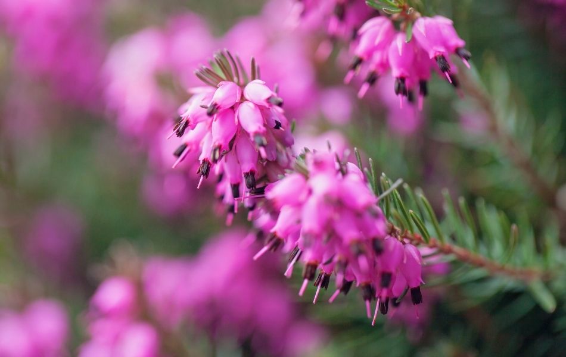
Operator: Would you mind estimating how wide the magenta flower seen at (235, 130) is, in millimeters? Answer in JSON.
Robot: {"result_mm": 15}
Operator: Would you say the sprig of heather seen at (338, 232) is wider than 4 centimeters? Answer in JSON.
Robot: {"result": false}
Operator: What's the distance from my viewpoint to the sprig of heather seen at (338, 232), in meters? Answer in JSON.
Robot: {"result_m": 0.104}
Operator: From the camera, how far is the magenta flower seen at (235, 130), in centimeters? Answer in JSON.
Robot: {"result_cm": 11.4}
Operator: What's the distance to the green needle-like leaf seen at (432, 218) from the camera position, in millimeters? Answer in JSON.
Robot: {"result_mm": 124}
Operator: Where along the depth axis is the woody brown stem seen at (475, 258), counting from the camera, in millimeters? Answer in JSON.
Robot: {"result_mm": 132}
